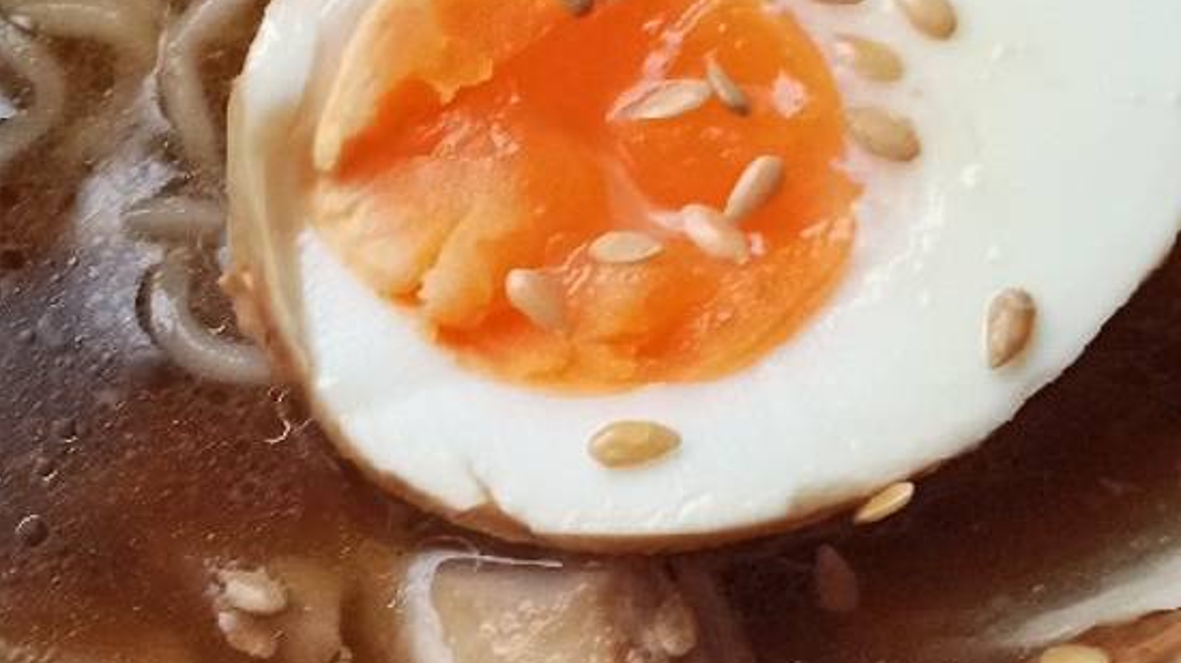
Estimate the camera's range to the egg yolk at (587, 164). Reply in plain English.
The depth of the egg yolk at (587, 164) is 19 cm.

Could you estimate how far the soft boiled egg half at (724, 164) is from the camera? Reply in plain English.
The distance between the lens and the soft boiled egg half at (724, 164) is 19 cm.

Can you tell how far the surface at (658, 71) is from the camera? Reply in plain English.
The surface at (658, 71) sits 19 cm from the camera.

